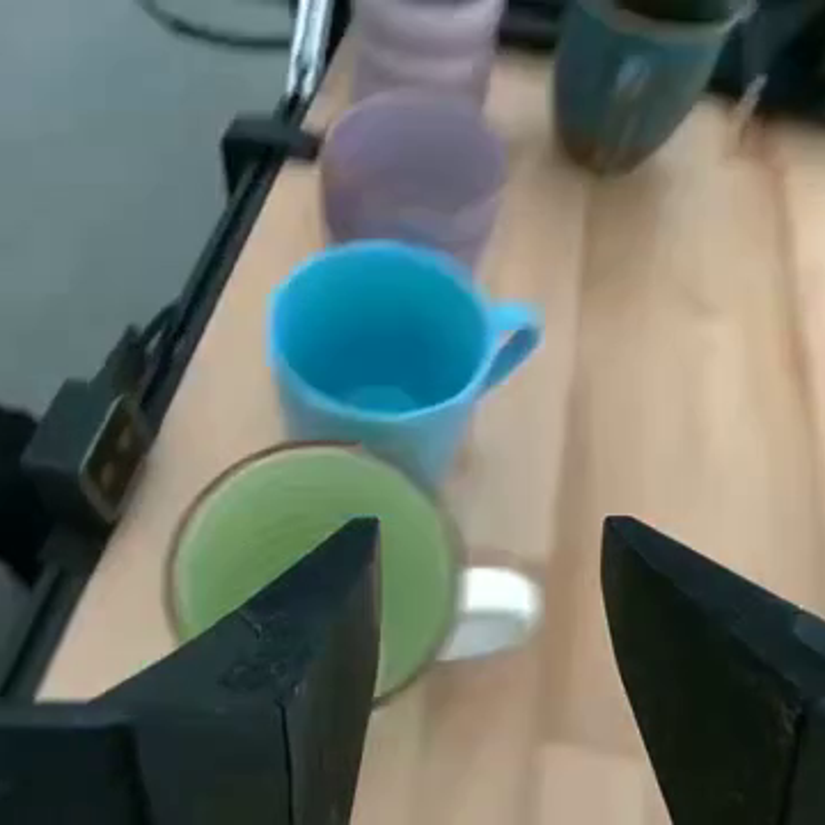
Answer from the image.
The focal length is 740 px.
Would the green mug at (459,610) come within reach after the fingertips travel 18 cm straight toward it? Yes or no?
yes
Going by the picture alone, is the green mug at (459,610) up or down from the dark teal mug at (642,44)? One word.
down
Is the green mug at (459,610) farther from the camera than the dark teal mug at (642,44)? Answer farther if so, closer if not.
closer
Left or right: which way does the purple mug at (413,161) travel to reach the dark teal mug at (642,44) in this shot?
right
